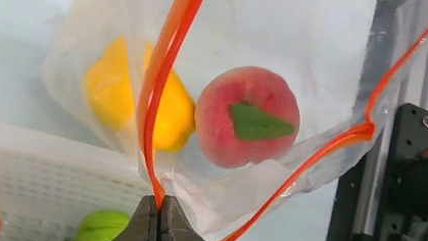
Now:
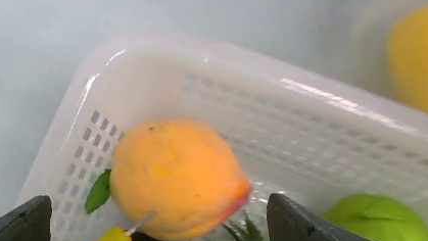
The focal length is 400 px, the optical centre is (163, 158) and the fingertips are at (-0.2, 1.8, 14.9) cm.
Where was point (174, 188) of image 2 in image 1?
out of view
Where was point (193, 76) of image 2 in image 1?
out of view
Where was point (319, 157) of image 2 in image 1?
[55, 188]
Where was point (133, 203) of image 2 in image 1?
out of view
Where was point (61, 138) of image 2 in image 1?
out of view
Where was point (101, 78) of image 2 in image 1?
out of view
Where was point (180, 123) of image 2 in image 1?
out of view
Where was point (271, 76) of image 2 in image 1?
out of view
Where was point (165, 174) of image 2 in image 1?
out of view
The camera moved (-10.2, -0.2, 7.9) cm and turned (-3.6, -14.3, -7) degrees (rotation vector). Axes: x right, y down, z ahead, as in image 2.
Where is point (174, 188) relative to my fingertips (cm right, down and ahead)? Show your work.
Same point in image 1: out of view, so can't triangulate
Depth by eye ~ 21.7 cm
Right of the camera = (x - centre x) * depth / focal length = (174 - 163) * 21.7 / 400 = 0.6 cm
Down from the camera = (y - centre y) * depth / focal length = (188 - 158) * 21.7 / 400 = 1.6 cm
Offset = (right, down, depth) - fingertips = (0.6, 1.6, 21.7) - (-0.2, 1.8, 14.9) = (0.8, -0.2, 6.8) cm
Between the fingers? no
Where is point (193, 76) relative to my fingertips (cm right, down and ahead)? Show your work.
Same point in image 1: out of view, so can't triangulate
Depth by eye ~ 21.0 cm
Right of the camera = (x - centre x) * depth / focal length = (193 - 163) * 21.0 / 400 = 1.6 cm
Down from the camera = (y - centre y) * depth / focal length = (76 - 158) * 21.0 / 400 = -4.3 cm
Offset = (right, down, depth) - fingertips = (1.6, -4.3, 21.0) - (-0.2, 1.8, 14.9) = (1.8, -6.1, 6.1) cm
Between the fingers? no
